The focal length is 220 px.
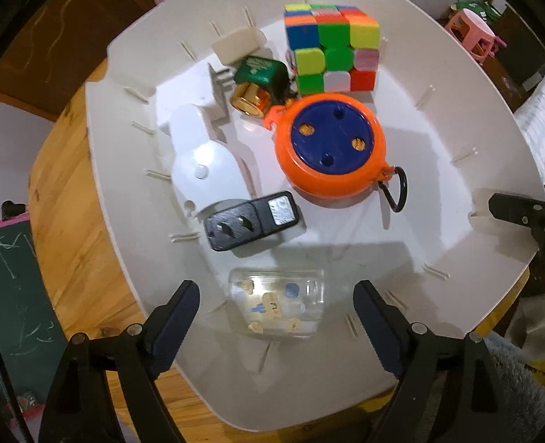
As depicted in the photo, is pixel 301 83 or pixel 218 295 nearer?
pixel 301 83

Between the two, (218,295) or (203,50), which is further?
(203,50)

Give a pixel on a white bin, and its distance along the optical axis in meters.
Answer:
[436, 133], 0.135 meters

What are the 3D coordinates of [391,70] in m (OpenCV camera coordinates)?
(0.101, -0.129, 0.137)

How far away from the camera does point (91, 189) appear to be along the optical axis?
20.9 centimetres

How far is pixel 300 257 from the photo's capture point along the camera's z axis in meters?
0.16

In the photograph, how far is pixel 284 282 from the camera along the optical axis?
160mm

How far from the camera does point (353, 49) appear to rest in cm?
9.9

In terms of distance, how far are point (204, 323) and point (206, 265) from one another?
1.90 inches

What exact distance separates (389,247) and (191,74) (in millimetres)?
215

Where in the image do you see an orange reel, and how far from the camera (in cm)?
[331, 144], 12.7 cm

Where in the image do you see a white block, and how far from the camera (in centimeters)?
(235, 43), 13.0 centimeters

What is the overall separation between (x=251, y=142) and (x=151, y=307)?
0.14 m

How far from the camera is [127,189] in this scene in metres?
0.13

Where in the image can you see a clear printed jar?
[278,304]

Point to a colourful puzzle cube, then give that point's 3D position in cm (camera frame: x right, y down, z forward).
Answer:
(331, 47), at (3.5, -10.3, 9.9)

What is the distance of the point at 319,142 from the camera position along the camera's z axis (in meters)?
0.13

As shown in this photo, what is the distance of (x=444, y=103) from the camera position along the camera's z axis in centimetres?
10.6

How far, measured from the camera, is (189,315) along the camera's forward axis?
0.10 meters

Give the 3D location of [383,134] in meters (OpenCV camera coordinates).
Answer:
(0.070, -0.055, 0.120)

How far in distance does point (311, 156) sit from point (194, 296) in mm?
102

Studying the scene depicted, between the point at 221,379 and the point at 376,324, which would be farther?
the point at 221,379

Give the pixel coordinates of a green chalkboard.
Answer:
(10, 289)
